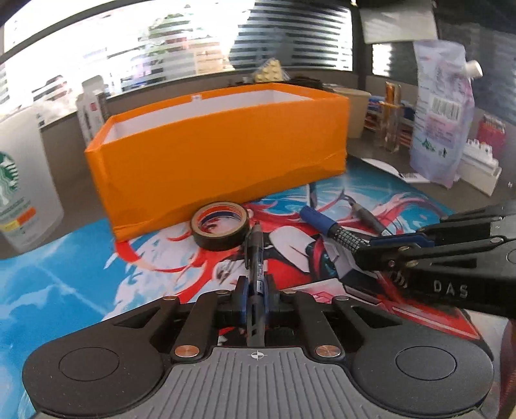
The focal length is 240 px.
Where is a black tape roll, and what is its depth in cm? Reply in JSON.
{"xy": [205, 223], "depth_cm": 23.8}
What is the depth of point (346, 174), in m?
0.311
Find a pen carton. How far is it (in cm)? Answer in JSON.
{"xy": [160, 160], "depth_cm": 19.8}
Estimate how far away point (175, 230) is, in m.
0.238
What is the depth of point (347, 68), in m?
0.568
